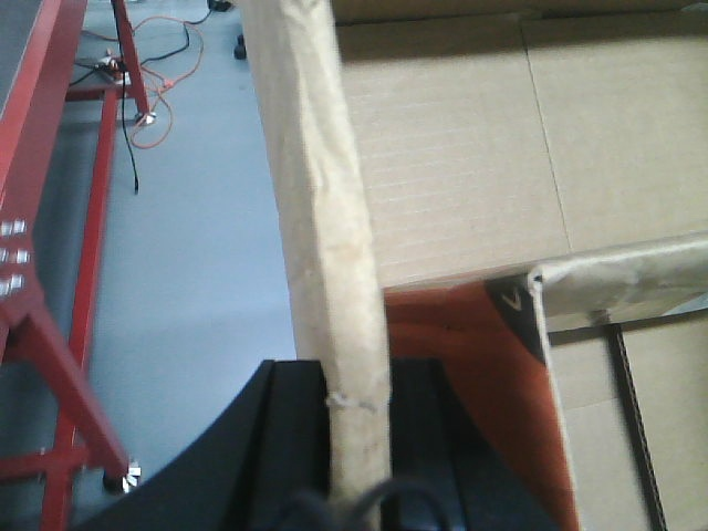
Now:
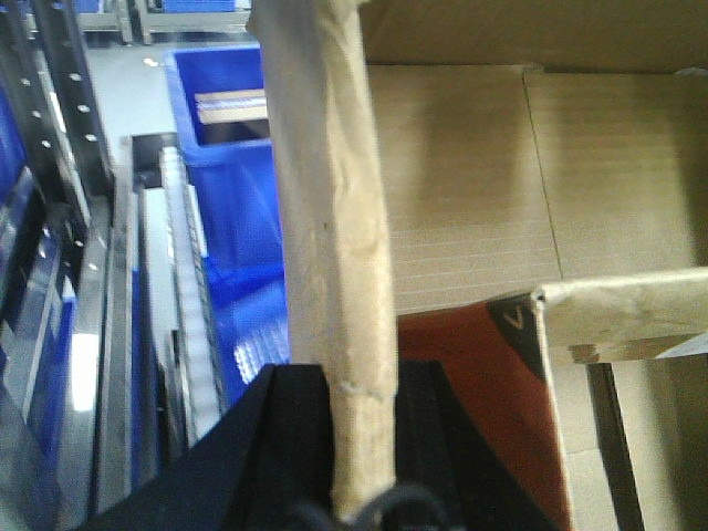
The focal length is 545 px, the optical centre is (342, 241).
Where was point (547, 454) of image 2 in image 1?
[553, 438]
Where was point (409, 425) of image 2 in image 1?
on the gripper
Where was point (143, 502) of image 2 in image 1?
on the gripper
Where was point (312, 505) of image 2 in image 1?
on the gripper
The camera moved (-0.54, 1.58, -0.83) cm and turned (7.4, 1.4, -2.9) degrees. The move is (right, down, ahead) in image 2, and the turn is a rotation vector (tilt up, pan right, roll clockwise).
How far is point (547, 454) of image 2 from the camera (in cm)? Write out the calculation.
In image 1: (553, 438)
Lens distortion: small
Without the rotation = (553, 438) rotated by (-7.4, -1.4, 2.9) degrees = (537, 531)
Disparity in y = 531 - 454 = 77 px
Pixels from centre = 531 - 241 = 290 px
Depth = (focal length · move down - pixels from centre · move ahead) / disparity = (545 · 1.58 - 290 · (-0.83)) / 77 = (861.1 - (-240.7)) / 77 = 1101.8 / 77 = 14.3 cm
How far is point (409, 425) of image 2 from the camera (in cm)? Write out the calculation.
In image 1: it moves with the camera, so can't triangulate
Estimated depth ≈ 8.4 cm
